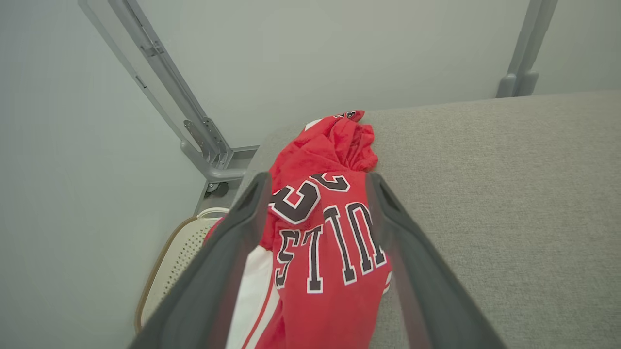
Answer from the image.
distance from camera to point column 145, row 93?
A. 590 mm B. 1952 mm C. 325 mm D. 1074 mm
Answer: A.
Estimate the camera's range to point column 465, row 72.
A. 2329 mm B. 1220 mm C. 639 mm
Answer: C.
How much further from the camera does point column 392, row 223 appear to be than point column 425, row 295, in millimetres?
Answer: 20 mm
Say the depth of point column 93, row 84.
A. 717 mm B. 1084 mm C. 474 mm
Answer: C.
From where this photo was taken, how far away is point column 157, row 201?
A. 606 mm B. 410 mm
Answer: A.
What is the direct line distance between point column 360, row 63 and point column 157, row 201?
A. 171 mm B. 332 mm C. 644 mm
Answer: C.
